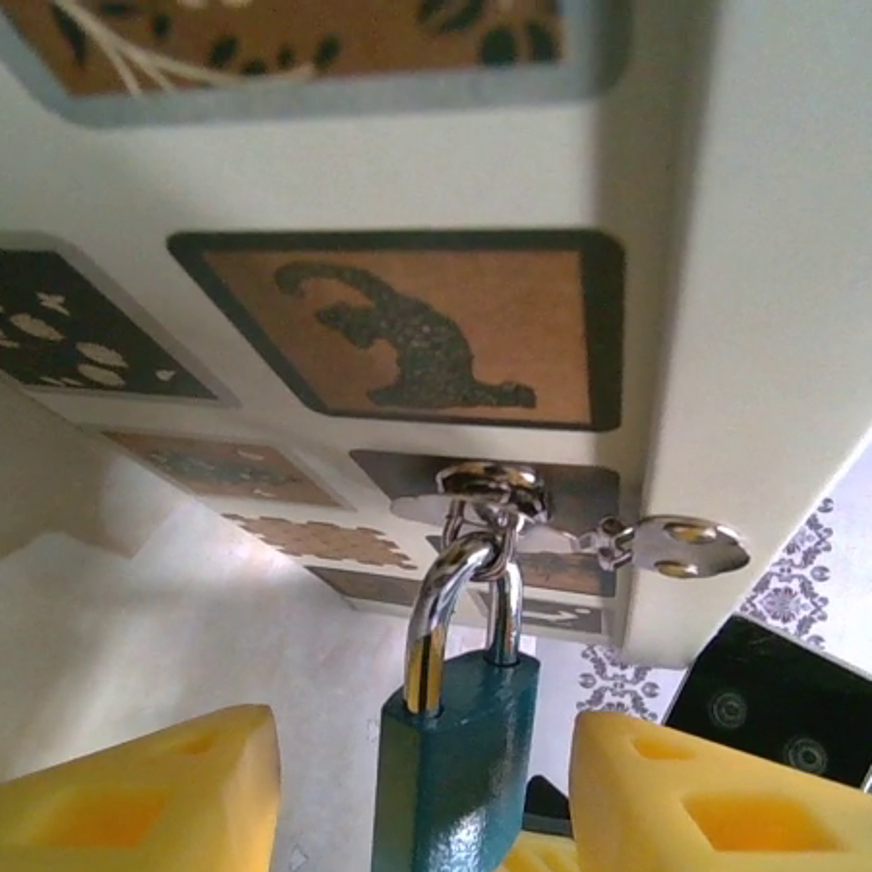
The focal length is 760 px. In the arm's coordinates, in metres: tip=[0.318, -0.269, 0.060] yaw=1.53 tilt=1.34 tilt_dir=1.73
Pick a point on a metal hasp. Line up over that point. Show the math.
Metal hasp: pixel (488, 488)
Where the gripper would land: (424, 748)
Offset right in the image ≈ -0.003 m
Offset up in the image ≈ 0.035 m
Image right, in the arm's axes = (cos(yaw), sin(yaw)) = (cos(1.53), sin(1.53)) = (0.041, 0.999)
Image up, in the arm's axes = (-sin(yaw), cos(yaw)) = (-0.999, 0.041)
Move = offset right × image right + offset up × image up = -0.003 × (0.041, 0.999) + 0.035 × (-0.999, 0.041) = (-0.035, -0.002) m
New position = tip + move = (0.318, -0.269) + (-0.035, -0.002) = (0.283, -0.271) m
Distance to move = √((-0.035)² + (-0.002)²) = 0.035 m
Lined up to begin with (within 0.02 m)? 0.035 ≥ 0.02, so no
